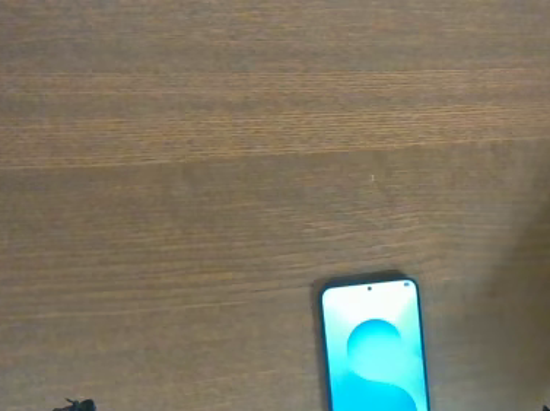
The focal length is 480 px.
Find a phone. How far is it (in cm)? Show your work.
Location: (372, 318)
Edge pixels: (329, 391), (427, 381)
Apparent size = √((427 - 329)² + (391 - 381)²) = 99 px
Actual size ≈ 7.5 cm
Depth = focal length · actual size / apparent size = 480 · 7.5 / 99 = 36.4 cm
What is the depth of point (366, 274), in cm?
36.3
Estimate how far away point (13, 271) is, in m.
0.320
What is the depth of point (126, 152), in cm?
33.5
